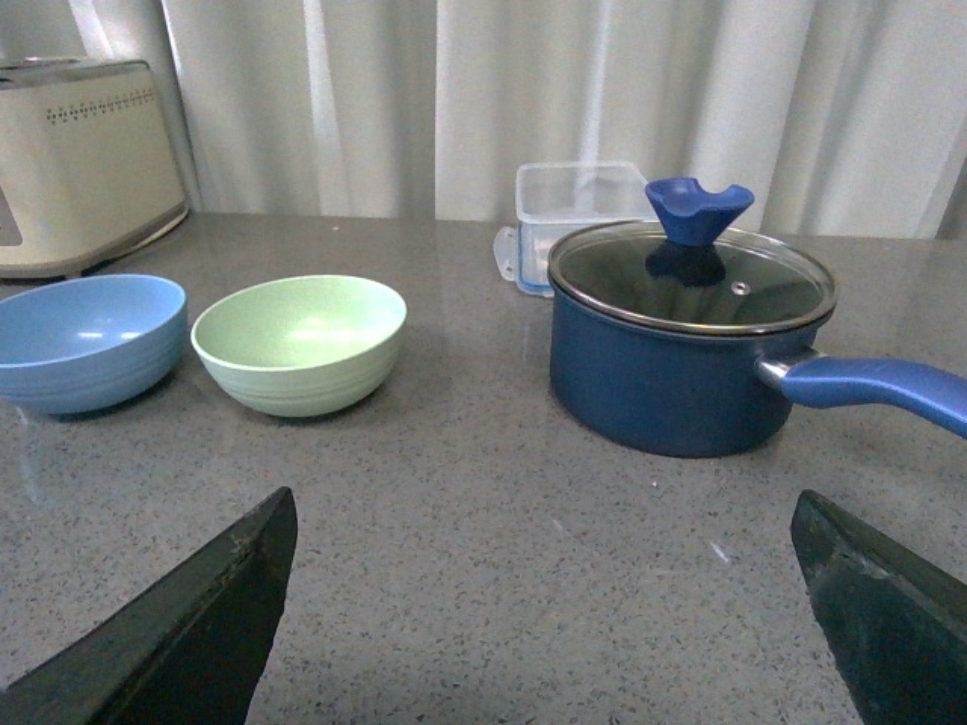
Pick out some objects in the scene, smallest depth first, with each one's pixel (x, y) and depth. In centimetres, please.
- blue pot with lid: [688, 333]; 30.3 cm
- blue bowl: [89, 343]; 43.6 cm
- green bowl: [318, 345]; 44.4 cm
- beige toaster: [89, 175]; 58.2 cm
- white curtain: [840, 117]; 66.0 cm
- clear plastic container: [553, 201]; 71.9 cm

